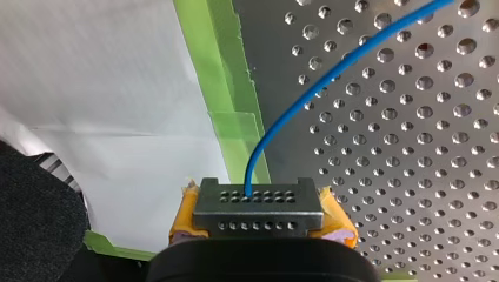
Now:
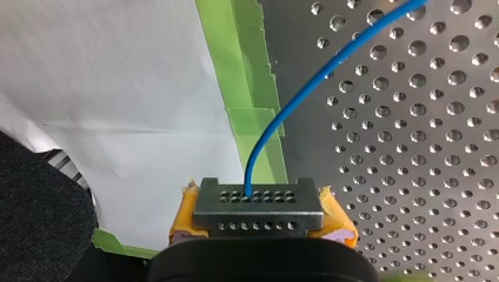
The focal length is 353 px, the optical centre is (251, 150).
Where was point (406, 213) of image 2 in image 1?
[384, 213]
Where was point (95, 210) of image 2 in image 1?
[87, 213]
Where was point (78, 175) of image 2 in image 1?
[70, 178]
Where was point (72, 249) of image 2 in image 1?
[63, 251]
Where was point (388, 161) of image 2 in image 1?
[364, 163]
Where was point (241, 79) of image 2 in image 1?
[222, 84]
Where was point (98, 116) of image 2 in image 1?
[87, 120]
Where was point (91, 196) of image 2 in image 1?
[82, 199]
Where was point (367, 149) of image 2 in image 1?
[344, 152]
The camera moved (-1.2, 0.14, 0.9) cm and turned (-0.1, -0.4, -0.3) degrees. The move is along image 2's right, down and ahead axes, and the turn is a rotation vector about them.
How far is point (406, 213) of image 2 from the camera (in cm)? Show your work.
In image 1: (384, 213)
Lens distortion: small
Corrected for the turn = (384, 213) rotated by (0.1, 0.4, 0.3) degrees = (386, 213)
Disparity in x = 386 - 406 = -20 px
Pixels from centre = 386 - 251 = 135 px
Depth = (focal length * move right - pixels from centre * move ahead) / disparity = (353 * (-1.2) - 135 * 0.9) / (-20) = (-423.6 - 121.5) / (-20) = -545.1 / (-20) = 27.3 cm
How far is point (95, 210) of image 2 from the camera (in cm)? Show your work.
In image 1: (87, 213)
Lens distortion: small
Corrected for the turn = (87, 213) rotated by (0.1, 0.4, 0.3) degrees = (90, 211)
Disparity in x = 90 - 95 = -5 px, too small to triangulate
Depth by eye ~ 48.4 cm
